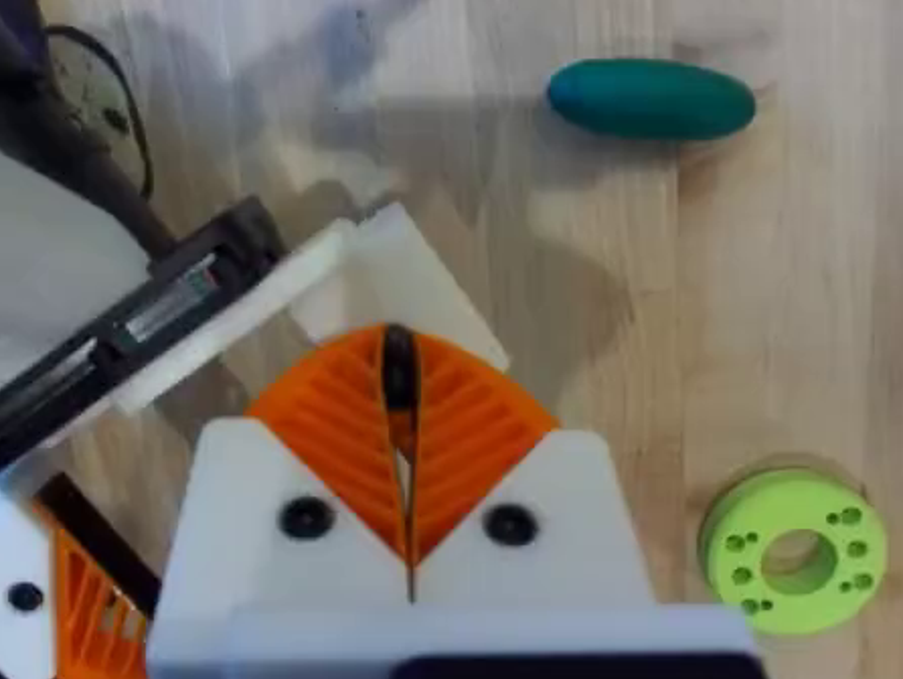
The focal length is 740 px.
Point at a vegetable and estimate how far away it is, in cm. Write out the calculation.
Position in the image: (652, 100)
Edge pixels: (547, 100), (756, 100)
Size in pixels = 756 − 547 = 209 px
Real size ≈ 8.9 cm
Distance from the camera = focal length × real size ÷ size in pixels = 740 × 8.9 ÷ 209 = 31.5 cm
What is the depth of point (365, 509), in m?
0.143
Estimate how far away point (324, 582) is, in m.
0.126
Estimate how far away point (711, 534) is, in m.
0.383
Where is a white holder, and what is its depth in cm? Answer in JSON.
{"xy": [420, 282], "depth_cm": 19.4}
